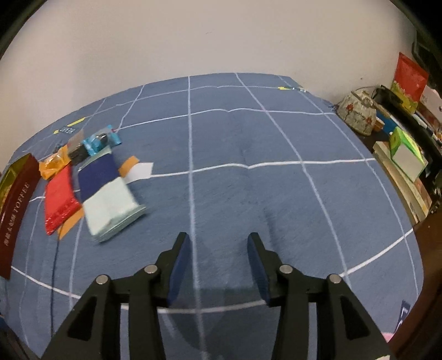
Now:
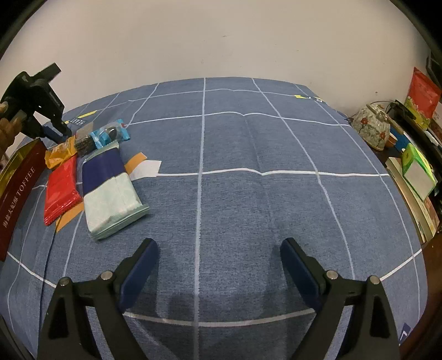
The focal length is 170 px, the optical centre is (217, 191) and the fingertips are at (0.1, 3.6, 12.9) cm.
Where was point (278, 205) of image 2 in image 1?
[265, 196]
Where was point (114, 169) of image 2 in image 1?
[109, 174]
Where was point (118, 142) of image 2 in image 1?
[110, 147]
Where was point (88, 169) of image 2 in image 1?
[84, 176]
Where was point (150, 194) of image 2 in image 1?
[145, 195]
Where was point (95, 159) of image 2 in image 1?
[89, 166]
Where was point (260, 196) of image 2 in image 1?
[248, 188]
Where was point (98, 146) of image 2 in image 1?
[91, 153]
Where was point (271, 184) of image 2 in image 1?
[258, 177]
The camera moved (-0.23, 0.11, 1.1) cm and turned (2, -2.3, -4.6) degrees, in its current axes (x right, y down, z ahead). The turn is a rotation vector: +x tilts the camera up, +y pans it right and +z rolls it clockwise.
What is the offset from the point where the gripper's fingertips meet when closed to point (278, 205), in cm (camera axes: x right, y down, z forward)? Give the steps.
In image 1: (265, 196)
Lens distortion: small
Corrected for the turn = (265, 196) rotated by (-2, 2.3, 4.6) degrees = (272, 206)
Shift in x = 272 − 278 = -6 px, too small to triangulate
Depth by eye ≈ 13.8 cm
Right of the camera ≈ 5.1 cm
Down from the camera ≈ 1.2 cm
Offset = (right, down, depth) − fingertips = (5.1, 1.2, 13.8) − (0.1, 3.6, 12.9) = (5.0, -2.4, 0.9) cm
Is that point where the fingertips would close? no
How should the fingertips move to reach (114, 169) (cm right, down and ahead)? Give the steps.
In image 1: (109, 174)
Lens distortion: too large to triangulate
Depth by eye ≈ 15.0 cm
Right of the camera ≈ -10.6 cm
Down from the camera ≈ -2.2 cm
Offset = (right, down, depth) − fingertips = (-10.6, -2.2, 15.0) − (0.1, 3.6, 12.9) = (-10.7, -5.8, 2.1) cm
Is that point where the fingertips would close? no
